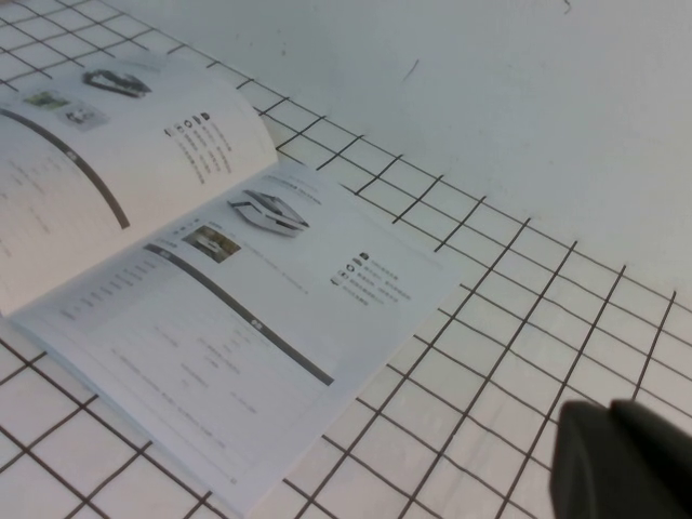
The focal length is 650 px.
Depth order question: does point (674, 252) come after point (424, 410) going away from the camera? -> Yes.
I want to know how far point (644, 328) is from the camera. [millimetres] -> 571 mm.
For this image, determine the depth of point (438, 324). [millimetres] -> 517 mm.
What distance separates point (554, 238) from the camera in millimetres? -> 632 mm.
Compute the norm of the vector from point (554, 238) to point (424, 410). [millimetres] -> 263 mm.
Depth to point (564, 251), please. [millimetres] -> 622 mm.
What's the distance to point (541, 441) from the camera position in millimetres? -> 460 mm.
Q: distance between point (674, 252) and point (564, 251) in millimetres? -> 92 mm.
